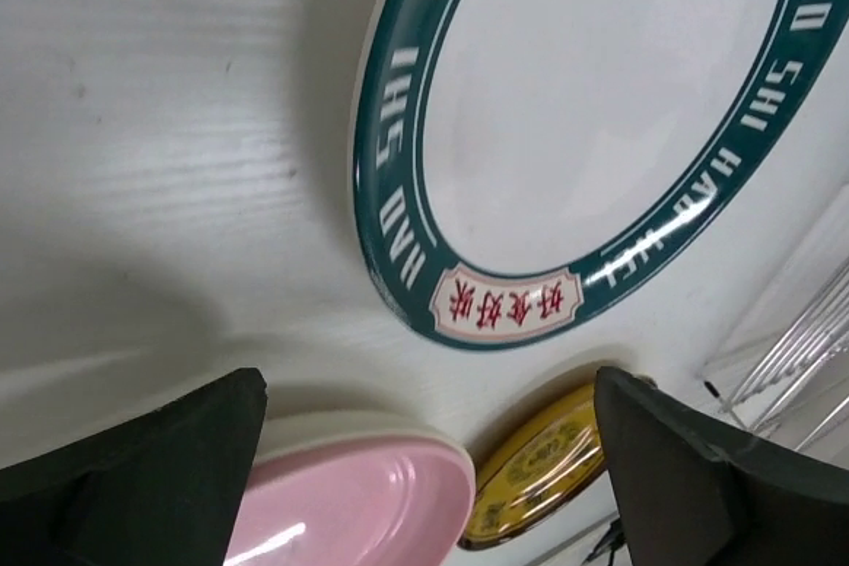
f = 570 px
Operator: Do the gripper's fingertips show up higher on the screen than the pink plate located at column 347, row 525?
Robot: yes
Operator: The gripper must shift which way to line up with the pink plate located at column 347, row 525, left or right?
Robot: left
